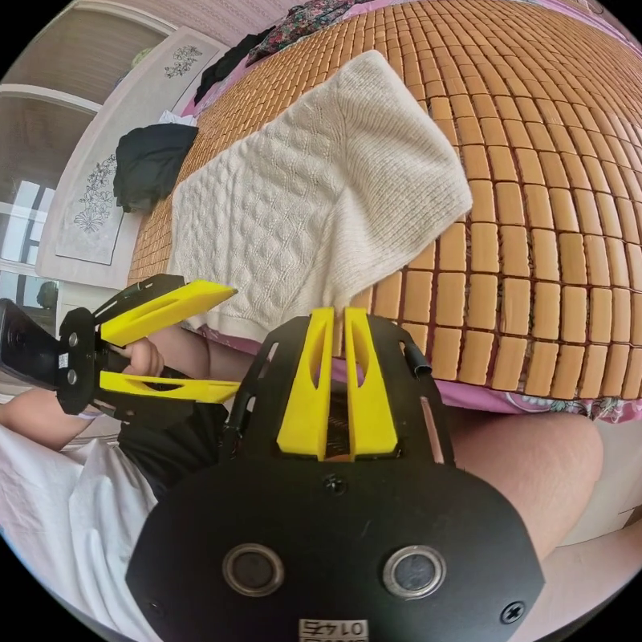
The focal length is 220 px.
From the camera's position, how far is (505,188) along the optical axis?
123 millimetres

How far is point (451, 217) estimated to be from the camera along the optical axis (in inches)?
5.67

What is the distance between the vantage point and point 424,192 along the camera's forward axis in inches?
5.68

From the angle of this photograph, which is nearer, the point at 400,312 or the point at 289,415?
the point at 289,415

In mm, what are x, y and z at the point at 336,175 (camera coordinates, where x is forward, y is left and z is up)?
(188, -13, 139)

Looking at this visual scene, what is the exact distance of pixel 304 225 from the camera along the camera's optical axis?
0.707 feet

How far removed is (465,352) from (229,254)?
0.294 m

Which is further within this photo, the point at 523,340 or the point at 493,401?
the point at 493,401

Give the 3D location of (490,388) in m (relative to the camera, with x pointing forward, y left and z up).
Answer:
(0.136, -0.126, -0.053)

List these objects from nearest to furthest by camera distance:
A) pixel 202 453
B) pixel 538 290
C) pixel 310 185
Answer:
1. pixel 538 290
2. pixel 310 185
3. pixel 202 453

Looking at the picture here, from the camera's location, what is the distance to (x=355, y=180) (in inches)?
6.86

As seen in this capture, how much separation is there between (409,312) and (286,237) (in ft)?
0.483

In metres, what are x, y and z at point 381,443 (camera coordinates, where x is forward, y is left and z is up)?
(0.059, -0.017, -0.036)

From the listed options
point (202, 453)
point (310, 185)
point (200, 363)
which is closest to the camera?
point (310, 185)

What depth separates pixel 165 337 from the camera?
46.9cm

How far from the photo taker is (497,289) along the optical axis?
0.133 m

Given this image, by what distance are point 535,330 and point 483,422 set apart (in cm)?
10.3

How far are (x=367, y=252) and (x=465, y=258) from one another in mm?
78

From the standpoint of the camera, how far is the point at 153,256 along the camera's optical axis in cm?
61.8

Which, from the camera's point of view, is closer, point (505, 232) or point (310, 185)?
point (505, 232)

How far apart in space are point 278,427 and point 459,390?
0.539ft

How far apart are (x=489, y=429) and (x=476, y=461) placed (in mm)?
34

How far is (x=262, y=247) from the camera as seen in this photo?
0.807ft
